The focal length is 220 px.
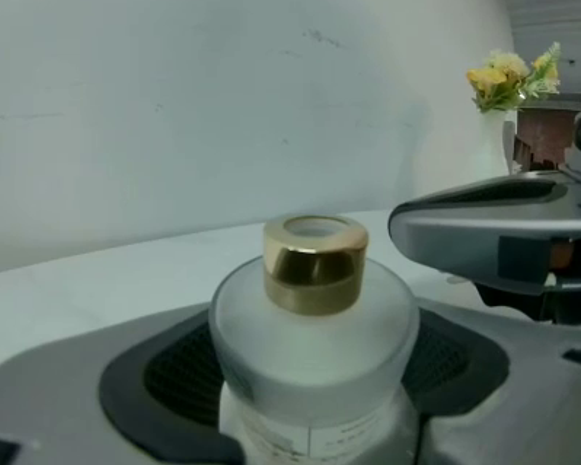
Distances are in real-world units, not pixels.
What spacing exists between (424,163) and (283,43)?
18.02 inches

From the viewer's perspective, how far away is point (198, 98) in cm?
24.2

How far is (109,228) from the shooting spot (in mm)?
244

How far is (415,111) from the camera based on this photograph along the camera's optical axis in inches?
16.94

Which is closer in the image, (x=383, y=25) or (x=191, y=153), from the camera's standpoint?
(x=191, y=153)

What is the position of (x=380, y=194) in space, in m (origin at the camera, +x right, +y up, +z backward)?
(0.197, 0.080, -0.450)

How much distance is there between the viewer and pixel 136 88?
204mm

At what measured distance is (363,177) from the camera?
411mm

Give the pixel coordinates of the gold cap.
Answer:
(313, 260)

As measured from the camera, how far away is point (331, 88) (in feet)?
1.044

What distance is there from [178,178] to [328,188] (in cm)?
24.2

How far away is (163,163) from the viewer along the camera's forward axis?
9.91 inches

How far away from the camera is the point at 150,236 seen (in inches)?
10.73

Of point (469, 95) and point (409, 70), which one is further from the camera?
point (469, 95)

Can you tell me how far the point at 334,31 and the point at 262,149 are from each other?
254 mm

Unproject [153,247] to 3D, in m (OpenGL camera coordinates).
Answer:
(-0.173, -0.022, -0.261)

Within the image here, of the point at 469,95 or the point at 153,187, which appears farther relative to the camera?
the point at 469,95

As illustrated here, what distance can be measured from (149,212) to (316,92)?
0.305 metres

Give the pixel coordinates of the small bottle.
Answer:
(312, 337)
